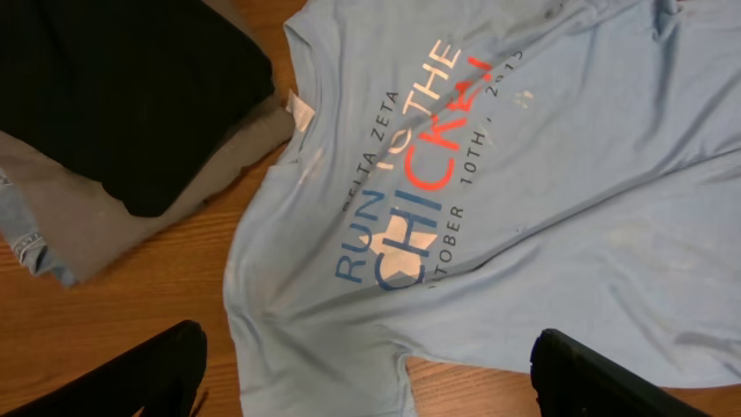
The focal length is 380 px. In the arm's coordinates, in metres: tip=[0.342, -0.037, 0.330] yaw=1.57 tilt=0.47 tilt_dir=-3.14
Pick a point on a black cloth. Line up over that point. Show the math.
Black cloth: pixel (134, 75)
Going straight down, the gripper lands at: (371, 241)
Error right in the picture ≈ -0.202 m
Error up in the picture ≈ 0.148 m
Picture right, in the arm's axes = (cos(yaw), sin(yaw)) = (cos(1.57), sin(1.57)) = (0.001, 1.000)
Picture up, in the arm's axes = (-sin(yaw), cos(yaw)) = (-1.000, 0.001)
Move = error right × picture right + error up × picture up = -0.202 × (0.001, 1.000) + 0.148 × (-1.000, 0.001) = (-0.148, -0.202) m
Target = tip + move = (0.342, -0.037) + (-0.148, -0.202) = (0.194, -0.239) m
Distance to move = √((-0.148)² + (-0.202)²) = 0.250 m
Lined up before moving (within 0.02 m)? 0.250 ≥ 0.02, so no
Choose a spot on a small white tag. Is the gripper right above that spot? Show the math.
Small white tag: pixel (299, 109)
Going straight down, the gripper lands at: (371, 241)
Error right in the picture ≈ -0.082 m
Error up in the picture ≈ 0.148 m
Picture right, in the arm's axes = (cos(yaw), sin(yaw)) = (cos(1.57), sin(1.57)) = (0.001, 1.000)
Picture up, in the arm's axes = (-sin(yaw), cos(yaw)) = (-1.000, 0.001)
Move = error right × picture right + error up × picture up = -0.082 × (0.001, 1.000) + 0.148 × (-1.000, 0.001) = (-0.148, -0.082) m
Target = tip + move = (0.342, -0.037) + (-0.148, -0.082) = (0.194, -0.119) m
Distance to move = √((-0.148)² + (-0.082)²) = 0.169 m
Lined up (within 0.02 m)? 0.169 ≥ 0.02, so no
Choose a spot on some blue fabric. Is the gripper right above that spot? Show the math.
Blue fabric: pixel (498, 202)
Going straight down, the gripper lands at: (371, 241)
Error right in the picture ≈ 0.146 m
Error up in the picture ≈ 0.046 m
Picture right, in the arm's axes = (cos(yaw), sin(yaw)) = (cos(1.57), sin(1.57)) = (0.001, 1.000)
Picture up, in the arm's axes = (-sin(yaw), cos(yaw)) = (-1.000, 0.001)
Move = error right × picture right + error up × picture up = 0.146 × (0.001, 1.000) + 0.046 × (-1.000, 0.001) = (-0.046, 0.146) m
Target = tip + move = (0.342, -0.037) + (-0.046, 0.146) = (0.296, 0.109) m
Distance to move = √((-0.046)² + 0.146²) = 0.153 m
Lined up (within 0.02 m)? 0.153 ≥ 0.02, so no
